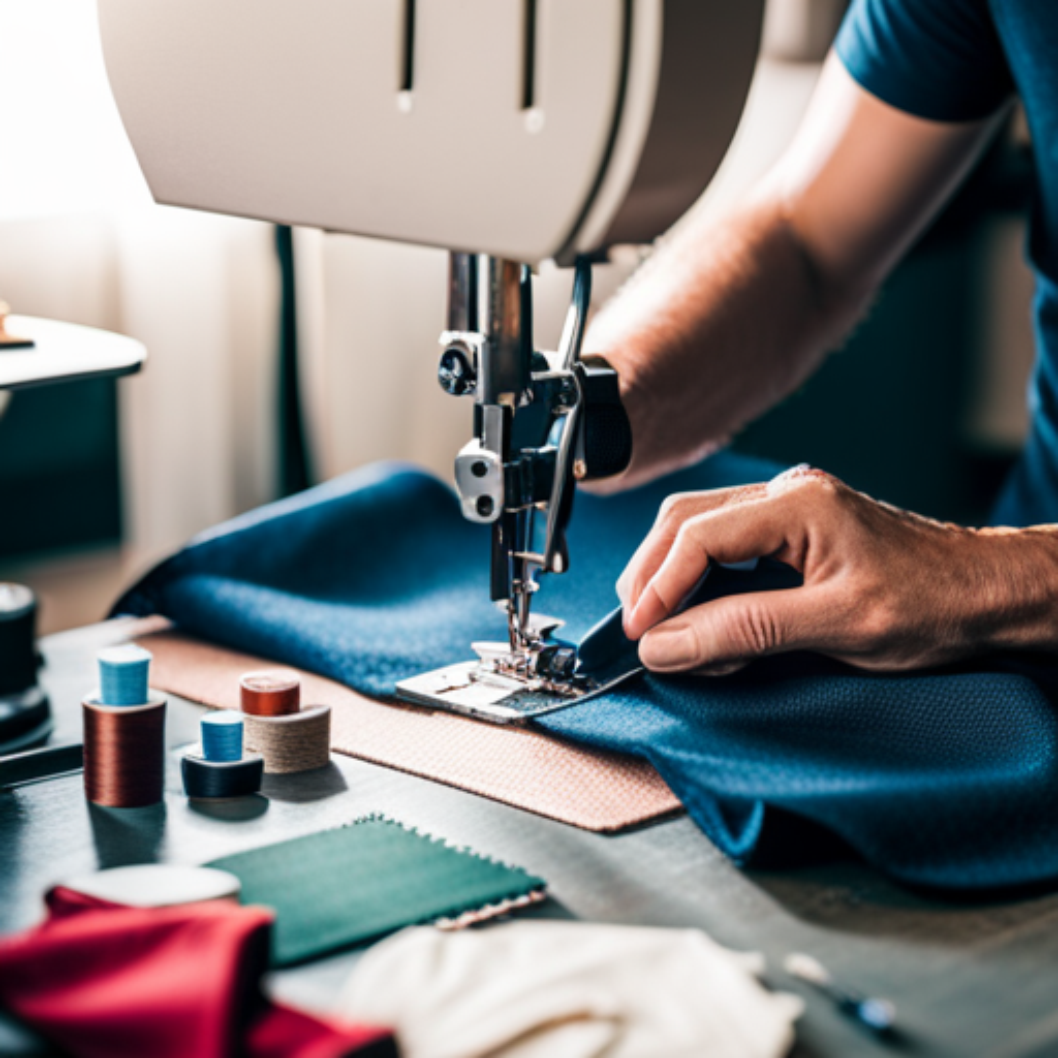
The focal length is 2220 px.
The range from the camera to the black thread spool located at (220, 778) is 746mm.
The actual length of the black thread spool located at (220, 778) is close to 26mm.
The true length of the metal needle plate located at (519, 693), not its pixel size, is 90mm.
